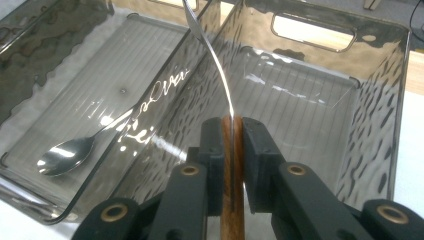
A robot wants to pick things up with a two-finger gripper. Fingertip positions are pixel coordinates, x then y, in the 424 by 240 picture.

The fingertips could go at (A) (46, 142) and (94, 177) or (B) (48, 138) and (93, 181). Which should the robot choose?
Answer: A

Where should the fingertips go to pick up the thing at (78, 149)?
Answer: [[58, 142], [85, 172]]

